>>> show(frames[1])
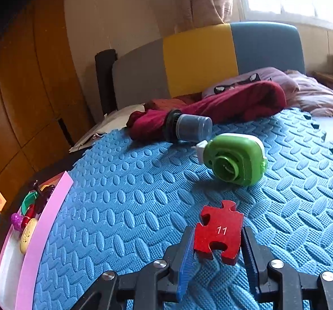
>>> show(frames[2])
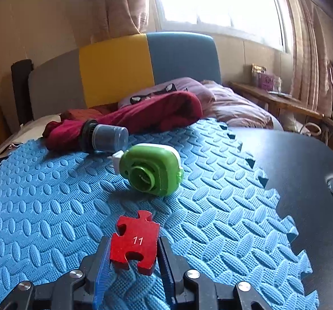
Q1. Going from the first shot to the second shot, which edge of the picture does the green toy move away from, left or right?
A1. Right.

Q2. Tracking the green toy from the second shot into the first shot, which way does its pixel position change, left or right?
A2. Right.

